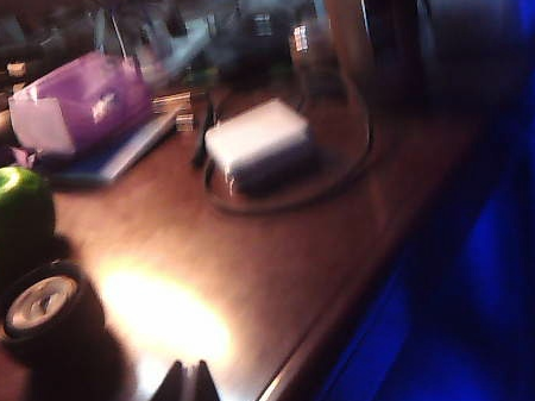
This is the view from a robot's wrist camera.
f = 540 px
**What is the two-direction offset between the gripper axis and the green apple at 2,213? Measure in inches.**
7.2 in left and 6.9 in down

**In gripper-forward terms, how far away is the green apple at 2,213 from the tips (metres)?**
0.275 m

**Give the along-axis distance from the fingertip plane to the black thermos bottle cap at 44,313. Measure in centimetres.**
15.9 cm

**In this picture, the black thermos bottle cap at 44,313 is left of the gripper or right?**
left

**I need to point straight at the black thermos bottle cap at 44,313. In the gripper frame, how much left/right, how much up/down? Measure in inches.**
4.3 in left and 6.3 in down

